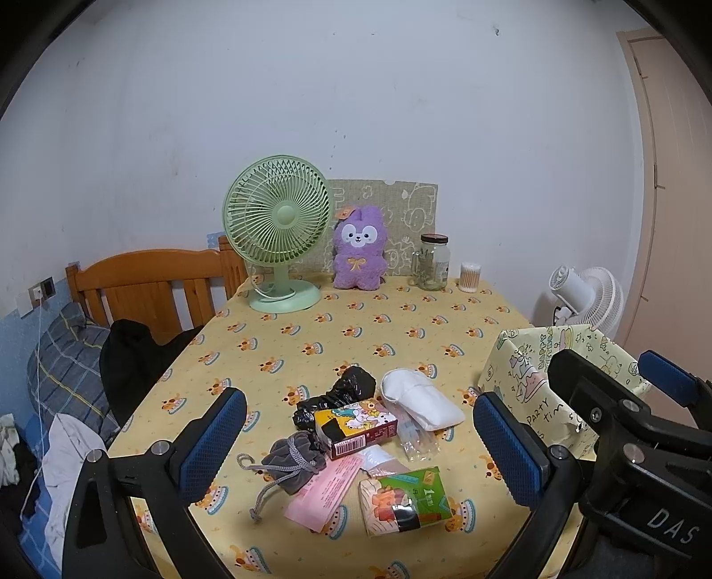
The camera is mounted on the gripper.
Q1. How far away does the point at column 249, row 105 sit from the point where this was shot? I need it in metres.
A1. 0.565 m.

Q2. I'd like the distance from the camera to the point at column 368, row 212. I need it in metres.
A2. 0.693 m.

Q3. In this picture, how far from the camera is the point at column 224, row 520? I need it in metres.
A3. 0.170 m.

